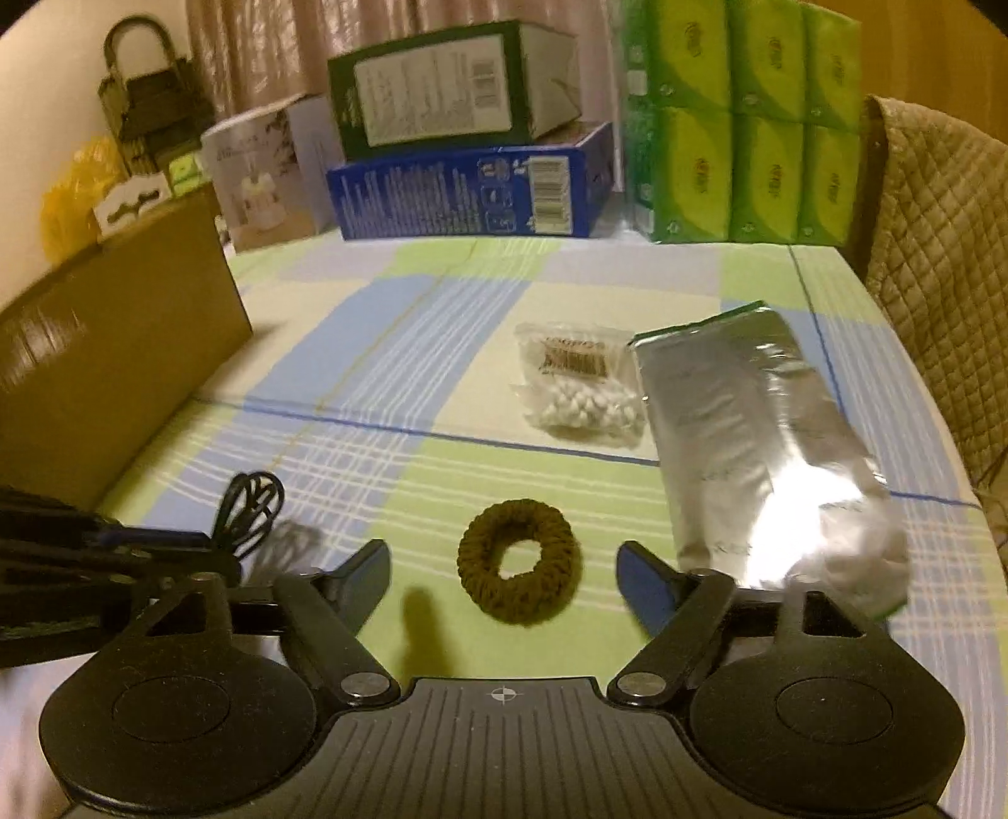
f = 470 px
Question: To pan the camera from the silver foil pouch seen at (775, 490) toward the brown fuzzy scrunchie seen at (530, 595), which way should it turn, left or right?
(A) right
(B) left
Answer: (B)

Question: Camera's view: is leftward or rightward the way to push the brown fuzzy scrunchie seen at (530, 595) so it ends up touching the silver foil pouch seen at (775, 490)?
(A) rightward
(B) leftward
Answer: (A)

